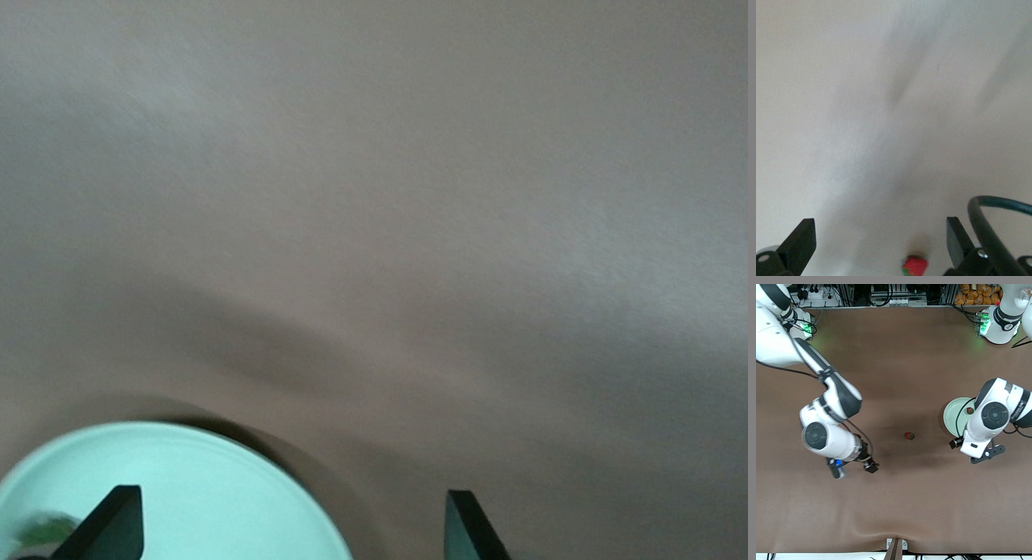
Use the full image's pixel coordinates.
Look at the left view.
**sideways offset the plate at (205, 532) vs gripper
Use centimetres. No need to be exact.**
5 centimetres left

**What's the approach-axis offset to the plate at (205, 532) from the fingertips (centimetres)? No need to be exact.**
roughly 10 centimetres

